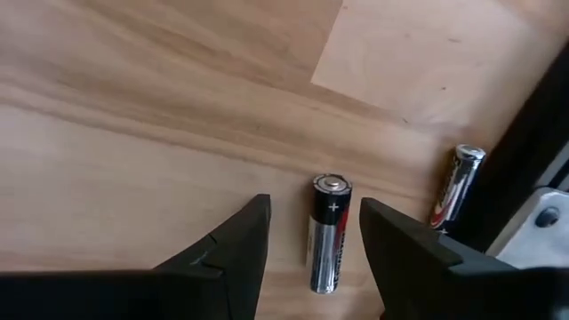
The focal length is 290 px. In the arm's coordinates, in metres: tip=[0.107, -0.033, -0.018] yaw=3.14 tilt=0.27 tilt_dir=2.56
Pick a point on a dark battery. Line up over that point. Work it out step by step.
Dark battery: pixel (328, 233)
Going straight down, the gripper lands at: (315, 210)
Error right in the image ~ 0.004 m
Error up in the image ~ -0.006 m
Image right, in the arm's axes = (cos(yaw), sin(yaw)) = (cos(3.14), sin(3.14)) = (-1.000, 0.002)
Image up, in the arm's axes = (-sin(yaw), cos(yaw)) = (-0.002, -1.000)
Move = error right * image right + error up * image up = 0.004 * (-1.000, 0.002) + (-0.006) * (-0.002, -1.000) = (-0.004, 0.006) m
Target = tip + move = (0.107, -0.033) + (-0.004, 0.006) = (0.103, -0.027) m
Length of the move = sqrt((-0.004)**2 + 0.006**2) = 0.007 m
Lined up before moving (within 0.02 m)? 0.007 < 0.02, so yes
